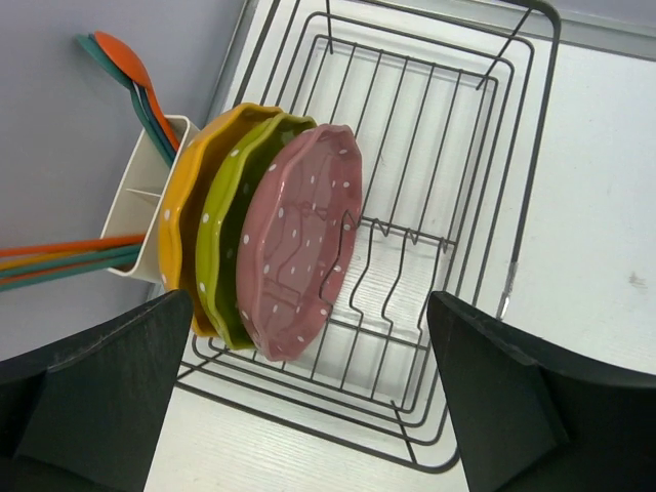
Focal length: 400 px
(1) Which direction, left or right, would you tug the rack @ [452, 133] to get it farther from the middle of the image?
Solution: right
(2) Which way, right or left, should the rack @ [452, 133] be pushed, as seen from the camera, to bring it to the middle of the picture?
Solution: left
